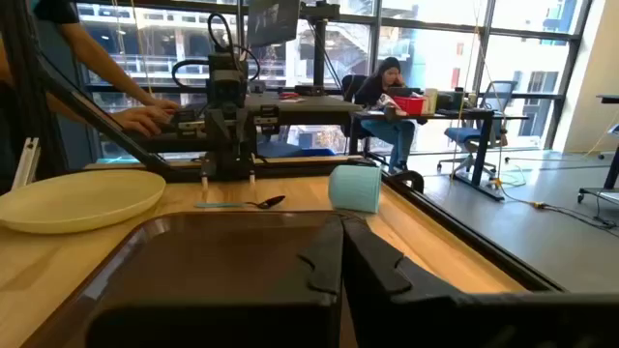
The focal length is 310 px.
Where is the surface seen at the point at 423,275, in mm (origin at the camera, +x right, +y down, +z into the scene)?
(22, 21, 65)

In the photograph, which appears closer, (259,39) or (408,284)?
(408,284)

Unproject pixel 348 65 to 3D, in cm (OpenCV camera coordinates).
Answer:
(41.2, -134.4, 383.5)

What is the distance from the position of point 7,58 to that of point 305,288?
31.12 inches

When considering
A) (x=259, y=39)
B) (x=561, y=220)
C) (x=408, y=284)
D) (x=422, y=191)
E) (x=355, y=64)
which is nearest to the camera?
(x=408, y=284)

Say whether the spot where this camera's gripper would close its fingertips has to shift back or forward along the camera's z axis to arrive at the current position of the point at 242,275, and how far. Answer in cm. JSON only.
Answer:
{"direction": "forward", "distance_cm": 28.7}

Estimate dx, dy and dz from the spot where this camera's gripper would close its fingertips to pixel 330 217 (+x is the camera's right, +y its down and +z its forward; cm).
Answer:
(1.6, 5.6, 44.5)

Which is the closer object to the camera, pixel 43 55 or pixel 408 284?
pixel 408 284

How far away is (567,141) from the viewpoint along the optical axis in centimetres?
440.0

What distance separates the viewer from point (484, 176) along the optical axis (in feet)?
11.61

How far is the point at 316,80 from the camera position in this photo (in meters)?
1.43

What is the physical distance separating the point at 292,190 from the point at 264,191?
0.200 ft

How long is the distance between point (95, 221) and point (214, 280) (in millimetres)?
240

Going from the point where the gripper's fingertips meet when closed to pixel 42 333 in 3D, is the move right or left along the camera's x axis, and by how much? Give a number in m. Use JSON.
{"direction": "left", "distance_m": 0.253}

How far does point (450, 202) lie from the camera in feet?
9.45

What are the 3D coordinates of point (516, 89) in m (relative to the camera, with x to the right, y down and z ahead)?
(2.806, -1.195, 4.335)

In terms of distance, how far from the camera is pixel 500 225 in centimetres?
245.0

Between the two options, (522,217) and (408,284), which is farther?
(522,217)

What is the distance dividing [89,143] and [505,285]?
345.5 cm

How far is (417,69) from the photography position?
397.1 centimetres

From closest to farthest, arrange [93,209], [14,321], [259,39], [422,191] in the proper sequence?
[14,321], [93,209], [422,191], [259,39]

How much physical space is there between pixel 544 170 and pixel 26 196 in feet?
15.54

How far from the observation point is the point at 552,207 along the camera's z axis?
280.7cm

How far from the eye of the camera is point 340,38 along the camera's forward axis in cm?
372.2

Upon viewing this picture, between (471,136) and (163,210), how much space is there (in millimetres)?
3495

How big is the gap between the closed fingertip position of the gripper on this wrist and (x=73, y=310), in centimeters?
34.3

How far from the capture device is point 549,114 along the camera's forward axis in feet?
14.85
